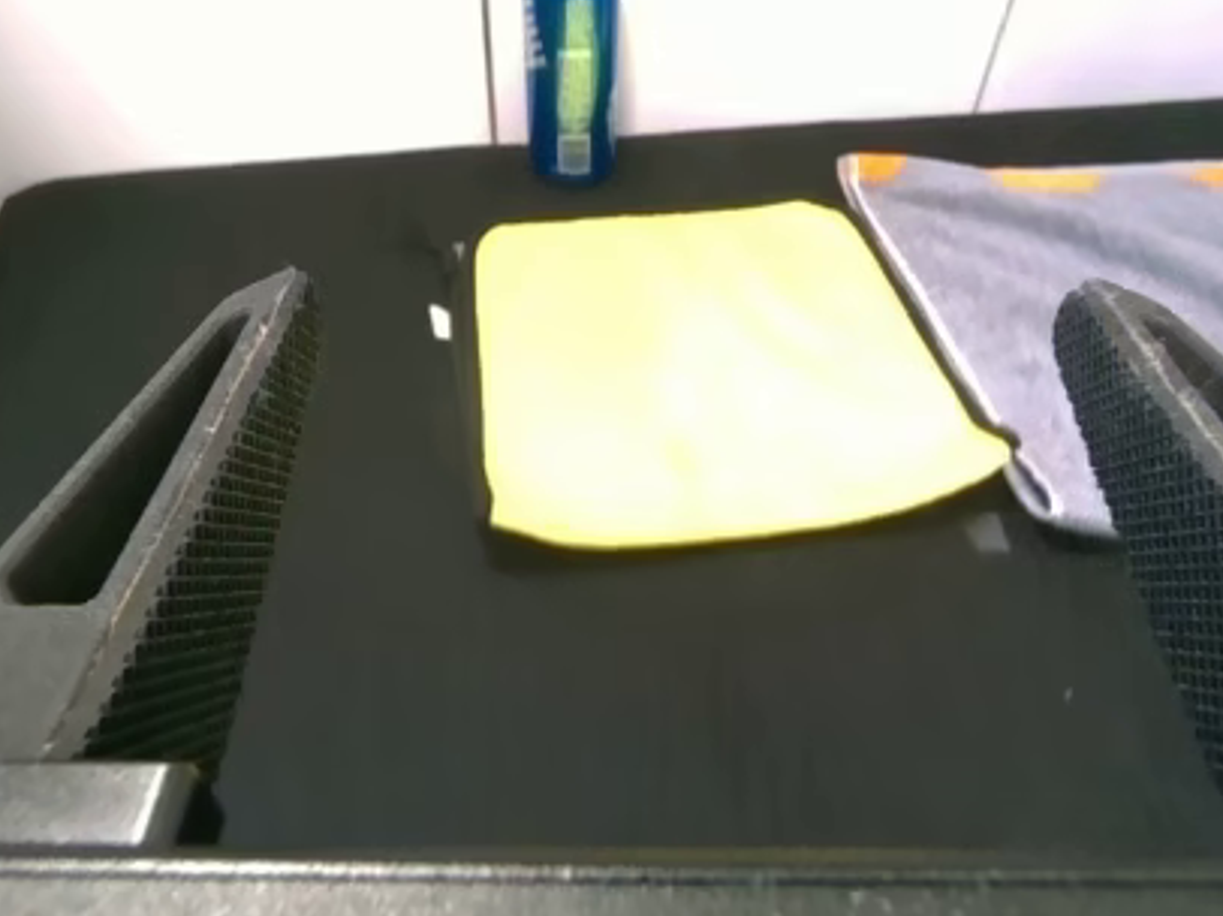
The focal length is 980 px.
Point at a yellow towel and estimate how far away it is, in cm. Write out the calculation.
Location: (721, 405)
Opposite edges: (481, 393), (931, 357)
Span in the image = sqrt((931 - 481)^2 + (393 - 357)^2) = 451 px
Real span: about 28.8 cm
Depth = focal length * real span / span in the image = 980 * 28.8 / 451 = 62.6 cm
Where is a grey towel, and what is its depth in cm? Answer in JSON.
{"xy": [995, 239], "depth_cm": 71.6}
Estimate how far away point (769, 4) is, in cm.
70.7
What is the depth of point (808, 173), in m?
0.77
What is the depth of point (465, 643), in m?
0.48
